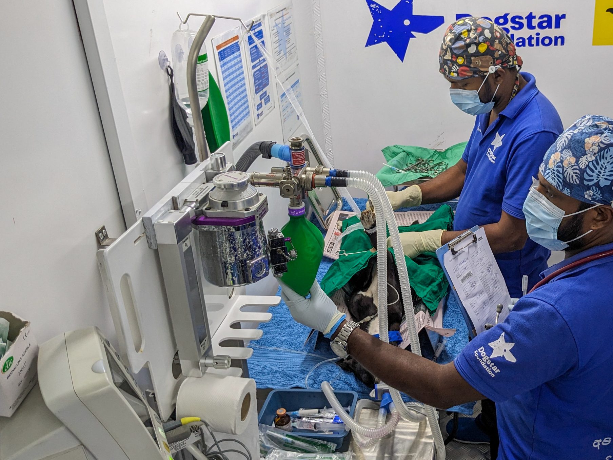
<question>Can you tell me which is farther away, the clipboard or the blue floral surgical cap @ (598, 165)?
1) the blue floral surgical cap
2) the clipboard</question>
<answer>2) the clipboard</answer>
